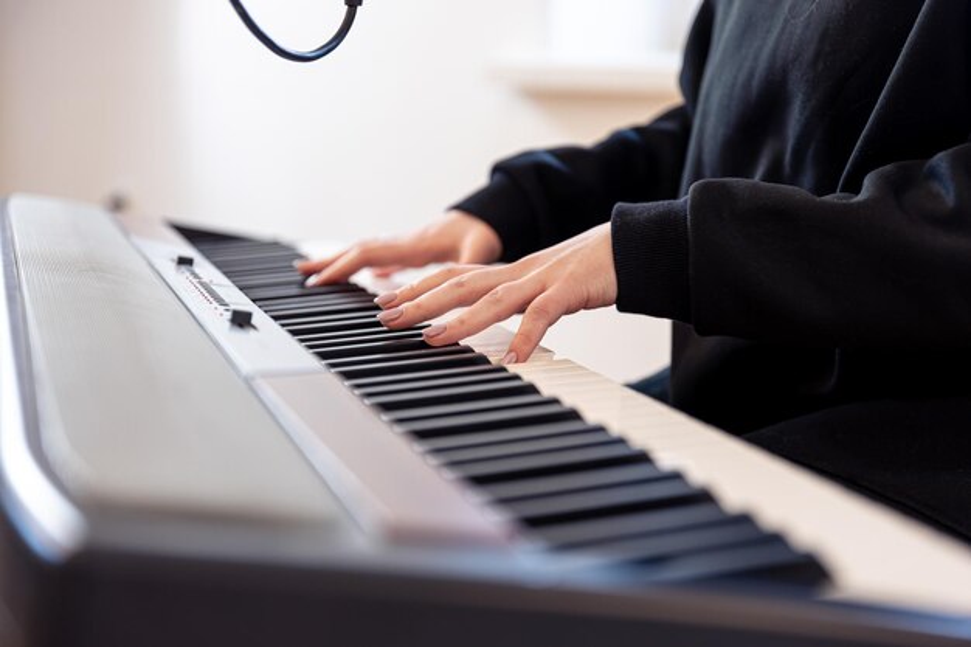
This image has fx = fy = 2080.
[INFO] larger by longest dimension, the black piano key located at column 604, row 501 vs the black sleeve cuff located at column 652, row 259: the black piano key
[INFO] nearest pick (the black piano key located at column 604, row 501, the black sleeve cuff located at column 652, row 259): the black piano key
